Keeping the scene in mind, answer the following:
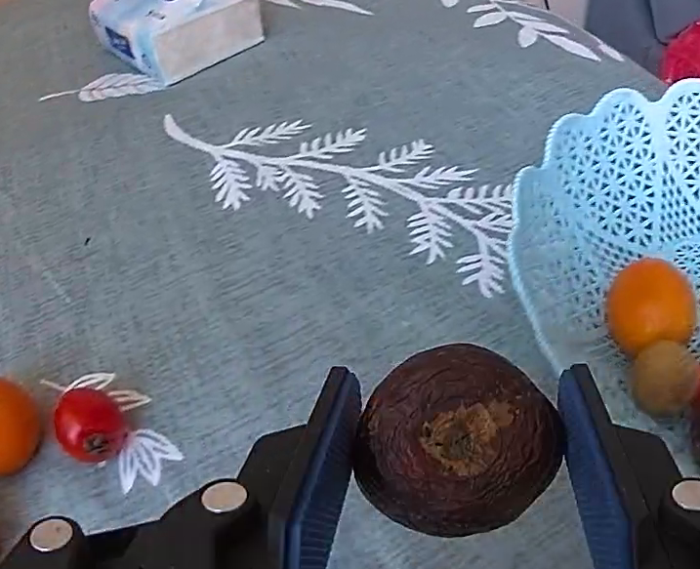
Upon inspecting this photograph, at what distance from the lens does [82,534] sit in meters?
0.075

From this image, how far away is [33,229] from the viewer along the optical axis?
1.006 ft

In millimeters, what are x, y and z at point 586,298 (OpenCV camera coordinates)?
(97, 7, 236)

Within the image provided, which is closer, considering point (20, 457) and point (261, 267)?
point (20, 457)

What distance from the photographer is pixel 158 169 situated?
333 mm

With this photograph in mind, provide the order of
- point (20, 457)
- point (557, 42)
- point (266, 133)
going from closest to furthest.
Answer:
point (20, 457)
point (266, 133)
point (557, 42)

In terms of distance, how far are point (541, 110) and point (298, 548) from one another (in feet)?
1.076

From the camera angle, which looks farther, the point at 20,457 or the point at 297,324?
the point at 297,324

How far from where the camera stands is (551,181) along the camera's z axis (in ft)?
0.793

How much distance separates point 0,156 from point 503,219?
0.327m

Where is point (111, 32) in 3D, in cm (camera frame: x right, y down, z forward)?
(-19.1, -18.5, 40.9)

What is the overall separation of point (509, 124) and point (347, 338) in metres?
0.177

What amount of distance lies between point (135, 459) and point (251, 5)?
0.329m

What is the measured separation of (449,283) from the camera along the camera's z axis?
0.860ft

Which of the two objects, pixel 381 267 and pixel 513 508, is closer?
pixel 513 508

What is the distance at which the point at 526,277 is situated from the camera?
0.202 m

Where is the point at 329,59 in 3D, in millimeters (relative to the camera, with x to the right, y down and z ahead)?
(-18, -158, 407)

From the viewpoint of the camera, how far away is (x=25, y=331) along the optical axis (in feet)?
0.854

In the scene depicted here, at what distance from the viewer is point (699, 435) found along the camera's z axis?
0.168m

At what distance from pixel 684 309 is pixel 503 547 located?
0.111m

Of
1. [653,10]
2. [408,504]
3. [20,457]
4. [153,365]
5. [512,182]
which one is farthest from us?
[653,10]

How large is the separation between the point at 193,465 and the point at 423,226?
15.5cm

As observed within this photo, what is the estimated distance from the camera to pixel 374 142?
340 mm
